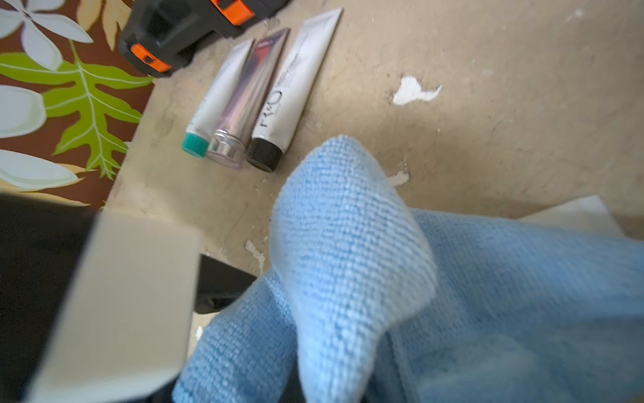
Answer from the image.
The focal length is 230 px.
How far away from the viewer does pixel [435, 95] sit? Give it in mm.
Answer: about 149 millimetres
How far away from the viewer does pixel [135, 159] sit? Give it in mm.
Answer: about 449 millimetres
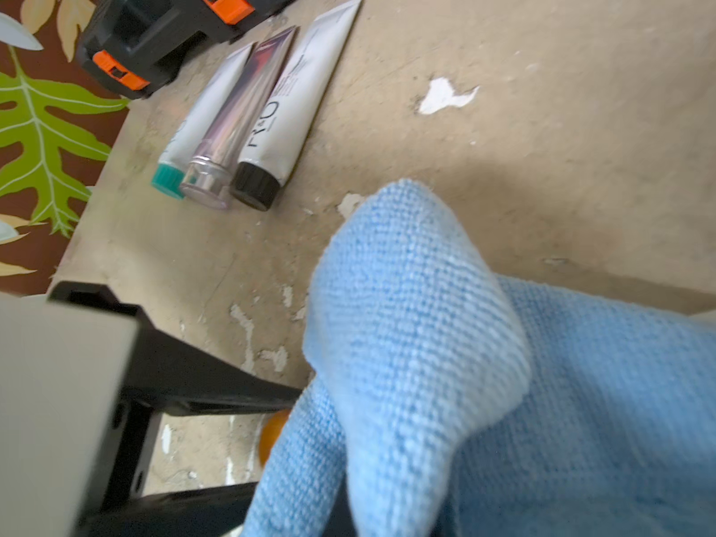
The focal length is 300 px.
How far away from the viewer does pixel [527, 223] sit? Give it in mm.
Answer: about 118 millimetres
How far away from the viewer does pixel [618, 149] sit? Give it in mm.
Answer: about 106 millimetres
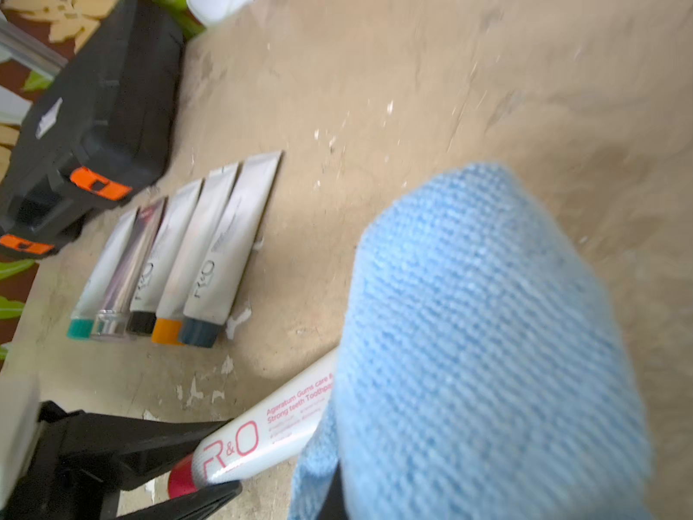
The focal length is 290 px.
How far away from the viewer does pixel [375, 371] sit? Give it in mm.
Answer: about 58 millimetres
How far away from the viewer does pixel [624, 80] sit? Give it in mm.
Answer: about 142 millimetres
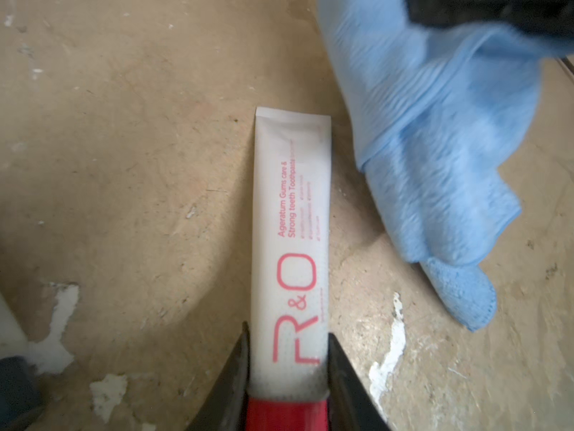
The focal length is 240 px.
How far away from the viewer does pixel [545, 332] sit? Give it in mm.
Answer: about 154 millimetres
How far away from the viewer does pixel [273, 241] sit? Give it in mm.
Answer: about 97 millimetres
